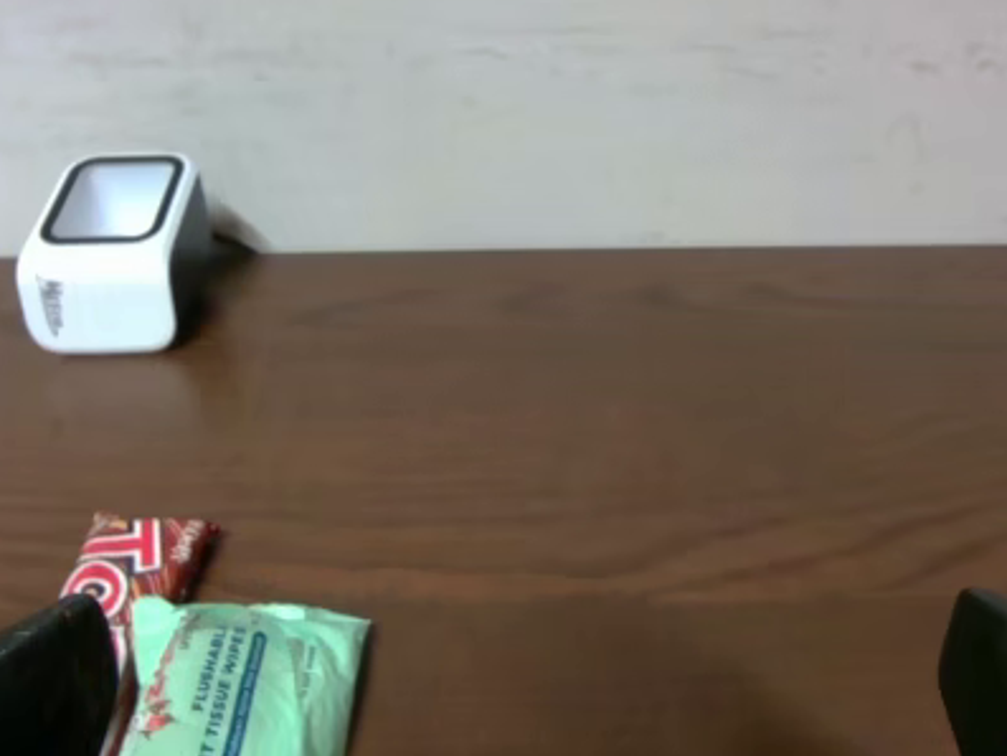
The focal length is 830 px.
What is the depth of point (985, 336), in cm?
48.3
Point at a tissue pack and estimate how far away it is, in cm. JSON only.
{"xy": [234, 706], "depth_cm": 24.0}
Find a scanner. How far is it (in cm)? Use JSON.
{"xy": [112, 252], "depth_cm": 45.7}
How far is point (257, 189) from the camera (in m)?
0.581
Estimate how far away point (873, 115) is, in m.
0.554
